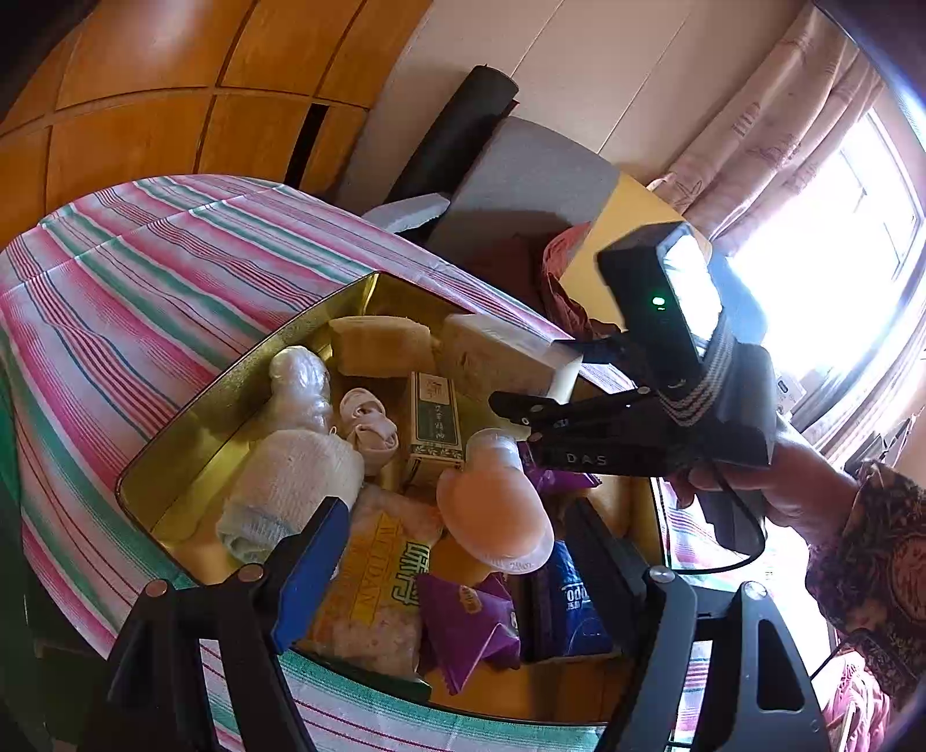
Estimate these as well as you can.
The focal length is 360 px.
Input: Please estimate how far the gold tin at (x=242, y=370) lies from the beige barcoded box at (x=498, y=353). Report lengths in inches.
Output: 6.2 inches
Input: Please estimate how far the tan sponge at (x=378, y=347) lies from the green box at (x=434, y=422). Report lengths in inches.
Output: 2.5 inches
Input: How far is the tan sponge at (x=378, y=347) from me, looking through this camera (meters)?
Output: 0.226 meters
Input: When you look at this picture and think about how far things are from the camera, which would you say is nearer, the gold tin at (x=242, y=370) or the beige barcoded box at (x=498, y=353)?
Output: the gold tin
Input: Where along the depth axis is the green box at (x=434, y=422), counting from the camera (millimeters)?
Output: 211 millimeters
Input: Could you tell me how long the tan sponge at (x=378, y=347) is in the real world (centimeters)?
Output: 7.0 centimeters
